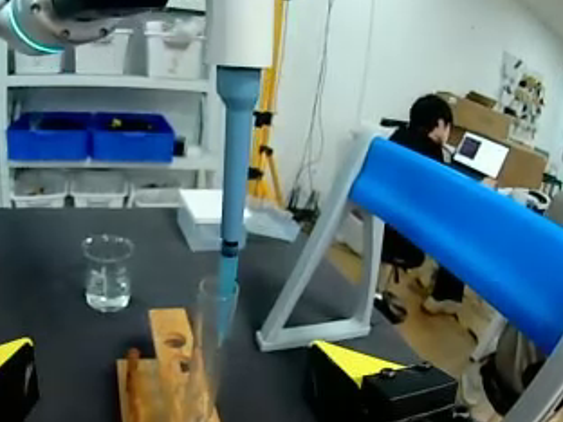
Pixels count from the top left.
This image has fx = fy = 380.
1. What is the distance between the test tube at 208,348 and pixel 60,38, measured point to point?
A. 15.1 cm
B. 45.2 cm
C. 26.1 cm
C. 26.1 cm
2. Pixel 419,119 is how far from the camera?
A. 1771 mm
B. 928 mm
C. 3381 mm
A. 1771 mm
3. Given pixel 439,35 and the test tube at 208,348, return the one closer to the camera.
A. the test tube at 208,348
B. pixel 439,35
A. the test tube at 208,348
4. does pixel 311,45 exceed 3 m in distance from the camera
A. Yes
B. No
B. No
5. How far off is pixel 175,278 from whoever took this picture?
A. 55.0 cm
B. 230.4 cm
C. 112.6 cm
A. 55.0 cm
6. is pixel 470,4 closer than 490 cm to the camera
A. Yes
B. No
A. Yes
